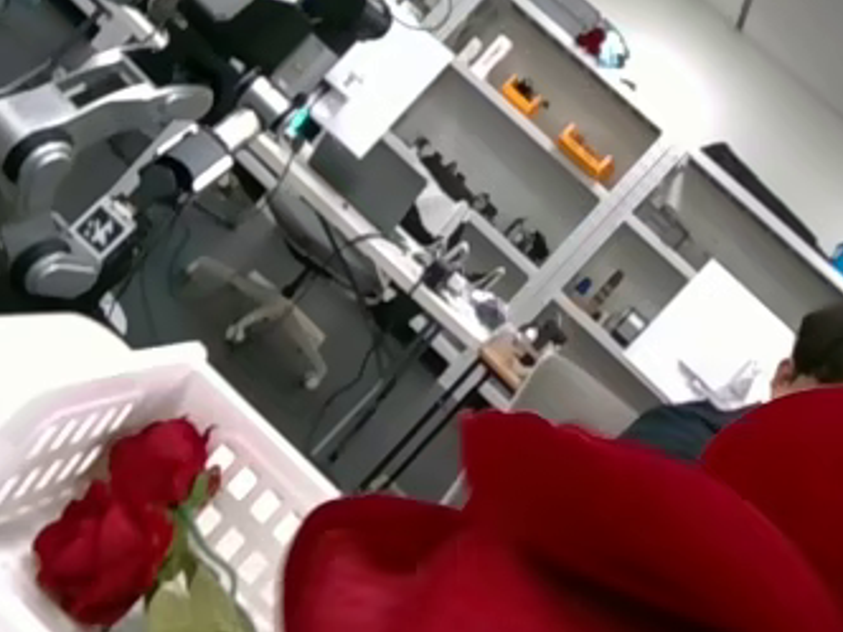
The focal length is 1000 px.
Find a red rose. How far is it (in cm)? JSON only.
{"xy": [100, 557], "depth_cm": 58.0}
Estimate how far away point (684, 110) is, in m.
5.795
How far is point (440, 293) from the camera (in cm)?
285.4
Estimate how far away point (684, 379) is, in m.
2.940
